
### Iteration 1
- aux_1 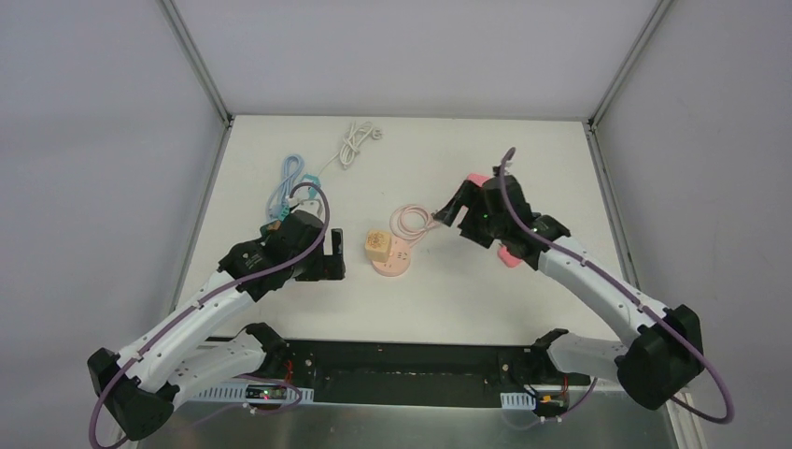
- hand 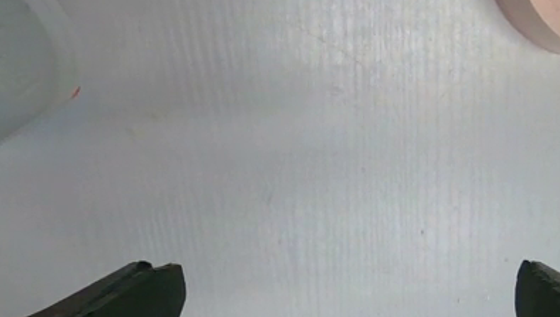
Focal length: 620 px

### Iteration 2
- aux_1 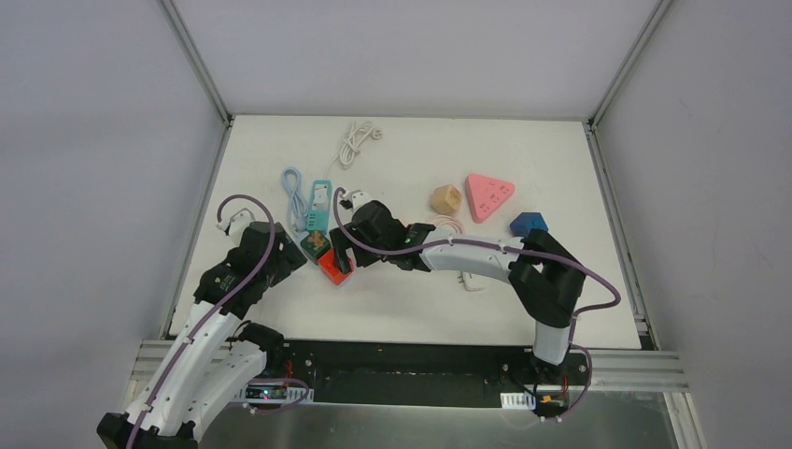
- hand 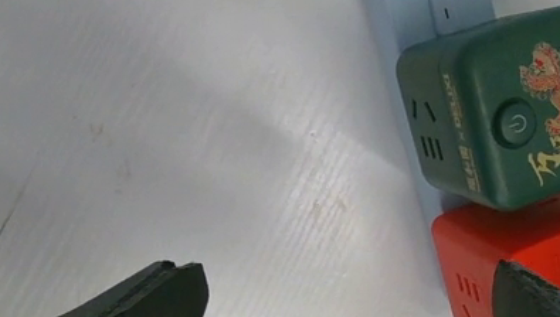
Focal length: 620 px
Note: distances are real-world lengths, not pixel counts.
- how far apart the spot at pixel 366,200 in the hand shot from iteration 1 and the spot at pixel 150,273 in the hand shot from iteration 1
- Approximately 15.7 cm
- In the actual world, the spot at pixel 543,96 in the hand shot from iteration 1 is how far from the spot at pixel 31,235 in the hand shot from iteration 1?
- Approximately 23.4 cm
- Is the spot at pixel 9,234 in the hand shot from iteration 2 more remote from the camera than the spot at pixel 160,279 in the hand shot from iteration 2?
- Yes
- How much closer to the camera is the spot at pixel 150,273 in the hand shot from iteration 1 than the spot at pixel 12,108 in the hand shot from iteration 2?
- 11.1 cm
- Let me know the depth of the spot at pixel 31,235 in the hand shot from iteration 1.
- Approximately 27.5 cm
